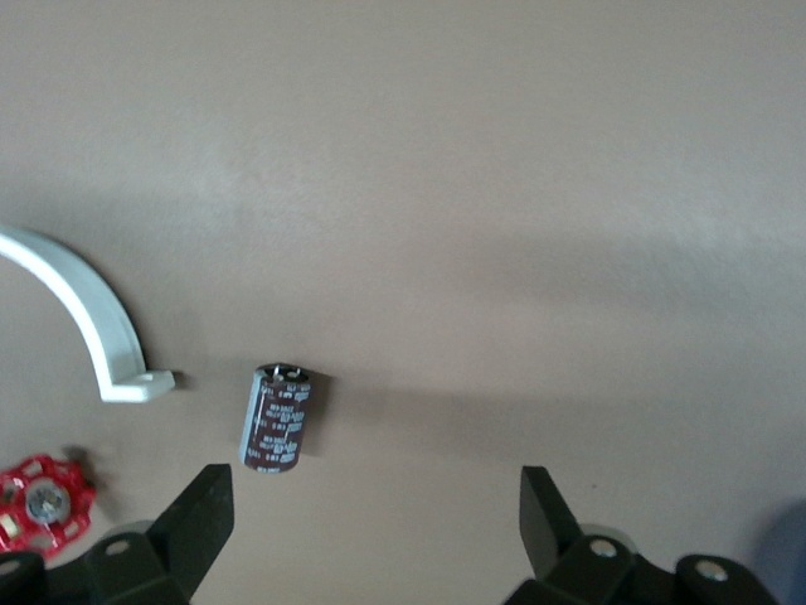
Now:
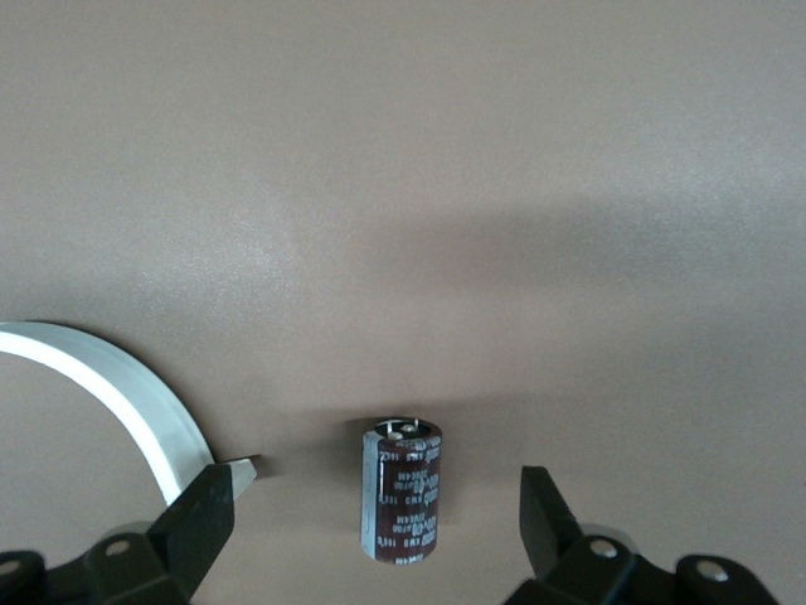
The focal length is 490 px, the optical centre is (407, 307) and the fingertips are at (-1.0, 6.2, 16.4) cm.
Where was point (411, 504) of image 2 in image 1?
[276, 429]
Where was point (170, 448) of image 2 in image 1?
[111, 351]
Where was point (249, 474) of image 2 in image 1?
[169, 383]
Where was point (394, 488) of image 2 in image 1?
[266, 414]
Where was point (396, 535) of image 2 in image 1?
[261, 449]
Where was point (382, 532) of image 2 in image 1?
[252, 445]
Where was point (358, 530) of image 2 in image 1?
[239, 441]
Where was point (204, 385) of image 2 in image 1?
[148, 308]
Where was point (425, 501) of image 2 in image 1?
[288, 429]
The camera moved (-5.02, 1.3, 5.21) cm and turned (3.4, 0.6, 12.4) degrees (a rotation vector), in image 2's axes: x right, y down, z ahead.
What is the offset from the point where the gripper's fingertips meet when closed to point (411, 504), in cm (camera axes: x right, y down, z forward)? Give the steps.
In image 1: (276, 429)
Lens distortion: small
With the camera's turn undone = (276, 429) rotated by (-3.4, -0.6, -12.4) degrees = (301, 487)
Parallax in x = 301 - 411 = -110 px
Pixels from centre = 301 - 407 = -106 px
Depth = (focal length * move right - pixels from centre * move ahead) / parallax = (490 * (-5.02) - (-106) * 5.21) / (-110) = (-2459.8 - (-552.26)) / (-110) = -1907.54 / (-110) = 17.3 cm
Right of the camera = (x - centre x) * depth / focal length = (411 - 407) * 17.3 / 490 = 0.1 cm
Down from the camera = (y - centre y) * depth / focal length = (504 - 307) * 17.3 / 490 = 7.0 cm
From the fingertips = (right, down, depth) - fingertips = (0.1, 7.0, 17.3) - (-1.0, 6.2, 16.4) = (1.1, 0.8, 0.9) cm
If I closed now, would that point be between the fingertips? maybe
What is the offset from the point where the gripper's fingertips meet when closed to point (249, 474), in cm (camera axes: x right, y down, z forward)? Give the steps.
In image 1: (169, 383)
Lens distortion: small
With the camera's turn undone = (169, 383) rotated by (-3.4, -0.6, -12.4) degrees = (185, 464)
Parallax in x = 185 - 249 = -64 px
Pixels from centre = 185 - 407 = -222 px
Depth = (focal length * move right - pixels from centre * move ahead) / parallax = (490 * (-5.02) - (-222) * 5.21) / (-64) = (-2459.8 - (-1156.62)) / (-64) = -1303.18 / (-64) = 20.4 cm
Right of the camera = (x - centre x) * depth / focal length = (249 - 407) * 20.4 / 490 = -6.6 cm
Down from the camera = (y - centre y) * depth / focal length = (474 - 307) * 20.4 / 490 = 7.0 cm
From the fingertips = (right, down, depth) - fingertips = (-6.6, 7.0, 20.4) - (-1.0, 6.2, 16.4) = (-5.6, 0.8, 4.0) cm
If I closed now, would that point be between the fingertips? no
